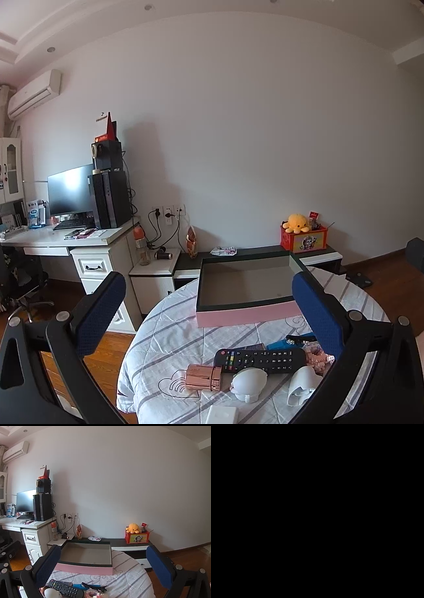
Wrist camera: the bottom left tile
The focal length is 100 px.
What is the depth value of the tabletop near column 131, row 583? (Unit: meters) approximately 0.318 meters
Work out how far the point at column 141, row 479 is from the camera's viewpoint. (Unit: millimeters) approximately 1467 millimeters
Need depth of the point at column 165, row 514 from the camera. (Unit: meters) approximately 1.529 meters
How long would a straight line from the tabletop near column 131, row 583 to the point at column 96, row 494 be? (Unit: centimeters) approximately 131.4 centimeters
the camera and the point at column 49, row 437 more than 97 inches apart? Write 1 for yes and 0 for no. 0
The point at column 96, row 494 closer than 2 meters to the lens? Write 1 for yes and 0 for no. 1
